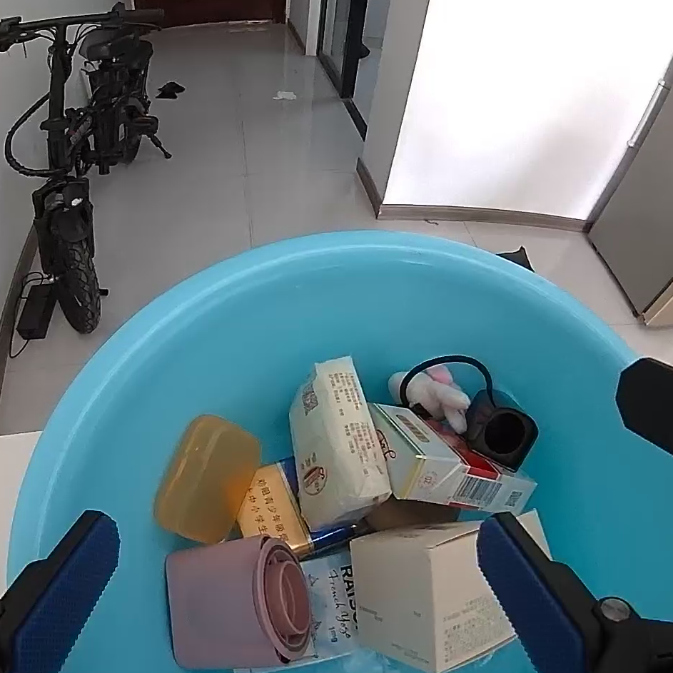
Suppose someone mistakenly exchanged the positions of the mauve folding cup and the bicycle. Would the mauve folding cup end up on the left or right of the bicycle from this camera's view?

left

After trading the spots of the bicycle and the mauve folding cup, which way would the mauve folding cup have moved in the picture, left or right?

left

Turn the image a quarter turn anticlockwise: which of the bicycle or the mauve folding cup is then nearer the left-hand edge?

the bicycle

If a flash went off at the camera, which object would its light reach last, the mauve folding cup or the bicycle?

the bicycle

